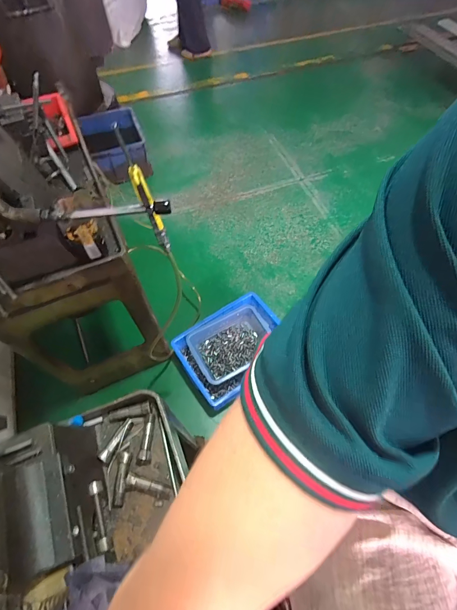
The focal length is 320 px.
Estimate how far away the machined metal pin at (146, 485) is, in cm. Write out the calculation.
Endpoints: (125, 479), (172, 496)
Real span ≈ 8.1 cm
Span in pixels = sqrt((172 - 125)^2 + (496 - 479)^2) = 50 px
Depth = focal length * real span / span in pixels = 320 * 8.1 / 50 = 51.8 cm
